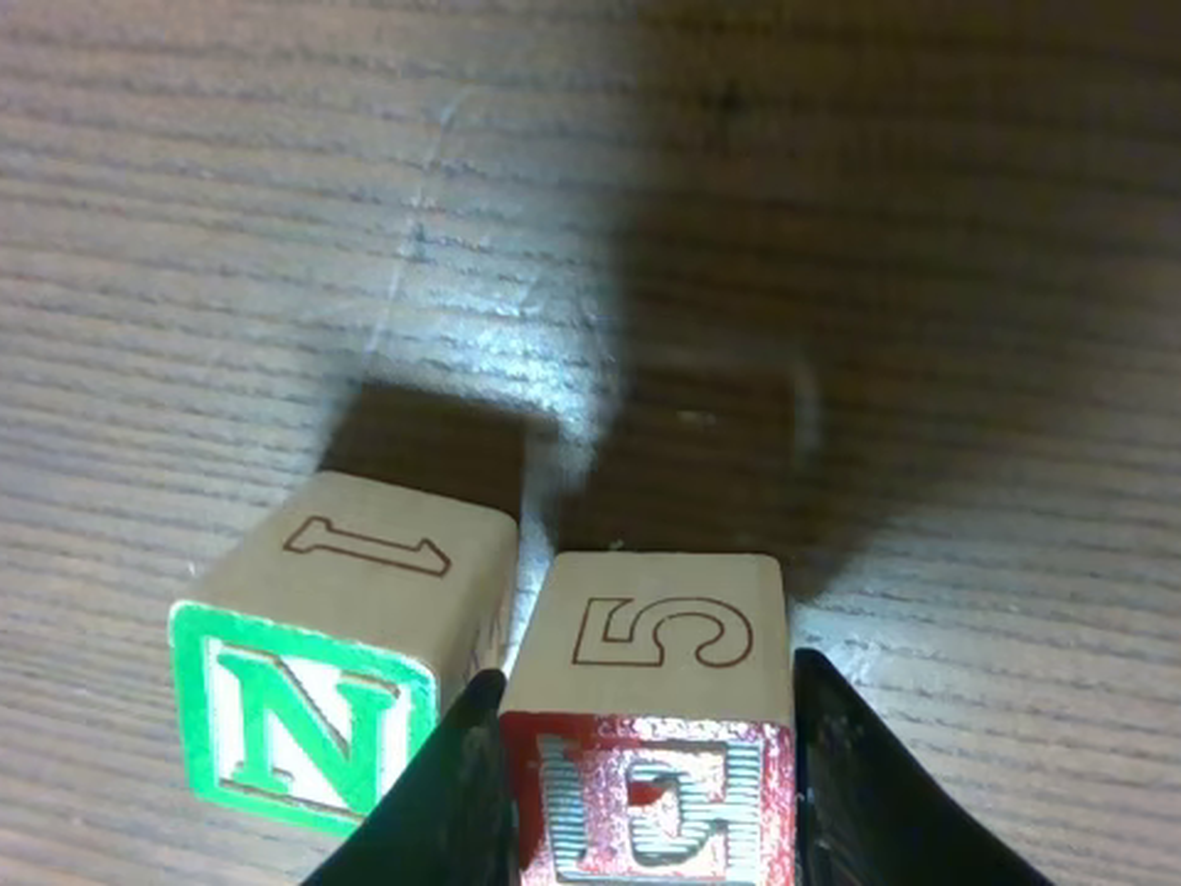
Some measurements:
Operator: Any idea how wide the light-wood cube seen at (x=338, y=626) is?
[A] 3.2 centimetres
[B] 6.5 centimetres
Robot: A
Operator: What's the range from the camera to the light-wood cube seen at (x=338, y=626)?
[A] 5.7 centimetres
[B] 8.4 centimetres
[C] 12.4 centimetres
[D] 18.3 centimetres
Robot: B
